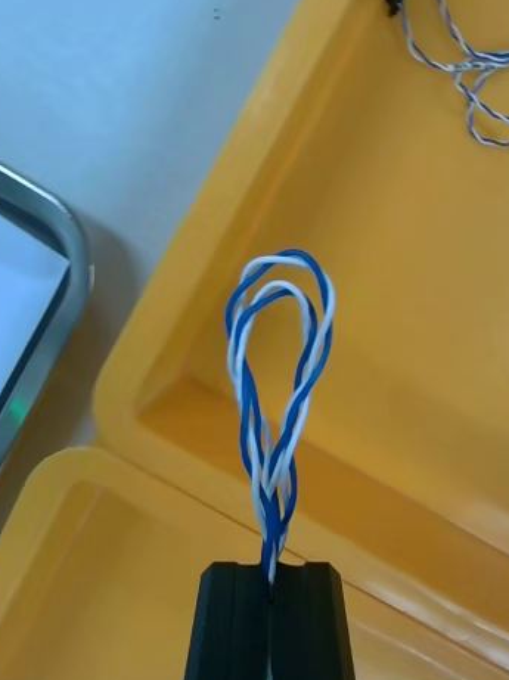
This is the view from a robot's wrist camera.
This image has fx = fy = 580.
The picture puts point (64, 471) at a depth of 236 mm.
A straight line from point (365, 587) to point (149, 497) would be 91 mm long.
Looking through the camera, point (307, 450) is about 285 mm away.
The camera is separated from point (149, 497) by 234 mm.
